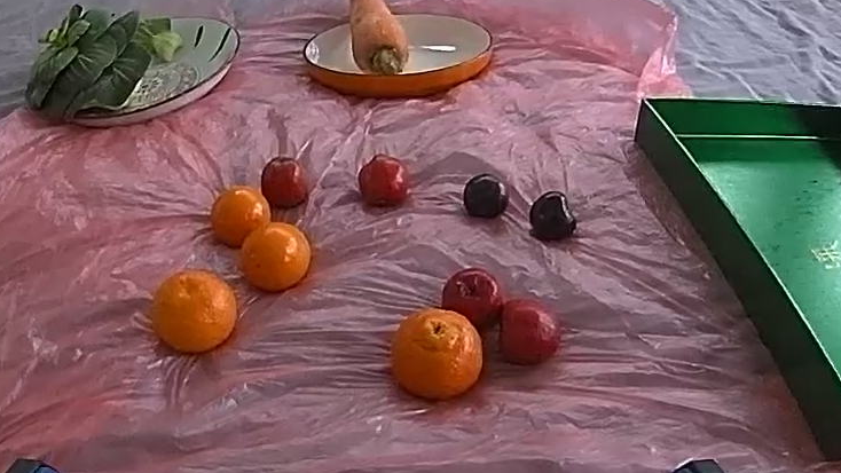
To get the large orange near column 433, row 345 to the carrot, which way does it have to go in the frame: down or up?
Up.
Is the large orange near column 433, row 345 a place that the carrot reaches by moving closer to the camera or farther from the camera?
Closer.
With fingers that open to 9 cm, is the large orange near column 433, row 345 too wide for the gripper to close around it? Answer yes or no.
No.
